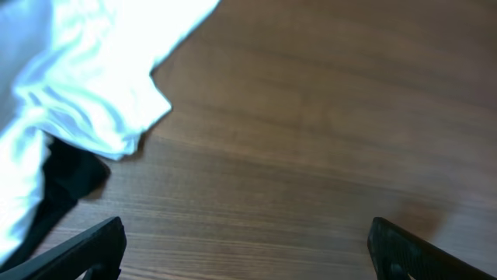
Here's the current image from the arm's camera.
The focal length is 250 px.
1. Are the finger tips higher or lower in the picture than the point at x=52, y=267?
The finger tips are higher in the picture.
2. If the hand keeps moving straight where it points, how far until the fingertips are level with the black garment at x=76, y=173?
About 12.6 cm, forward only.
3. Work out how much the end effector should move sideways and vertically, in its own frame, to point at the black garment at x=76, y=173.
To center the black garment at x=76, y=173 on the tool axis, the gripper moves 16.1 cm to the left and 5.9 cm down.
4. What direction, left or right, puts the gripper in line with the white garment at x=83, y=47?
From what I can see, left.
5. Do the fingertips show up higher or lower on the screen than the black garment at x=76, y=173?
The fingertips are lower in the frame.
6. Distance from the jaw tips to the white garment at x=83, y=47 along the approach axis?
Close to 21.6 cm.
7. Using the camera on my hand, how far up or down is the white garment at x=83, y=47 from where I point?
Moving 4.4 cm up aligns it.
